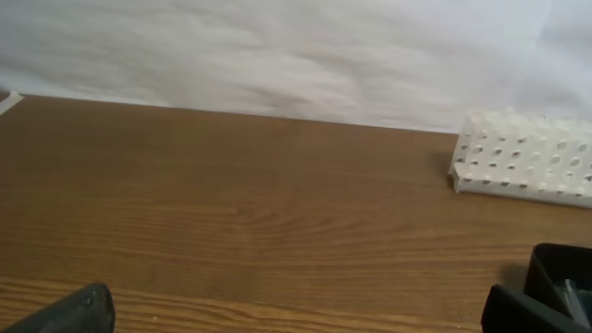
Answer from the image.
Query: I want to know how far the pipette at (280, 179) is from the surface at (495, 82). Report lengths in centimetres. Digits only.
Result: No pipette in this image
Query: Assess if the surface at (368, 258) is at a larger distance from the camera than the white backdrop at (281, 26). Return a boolean.
Result: False
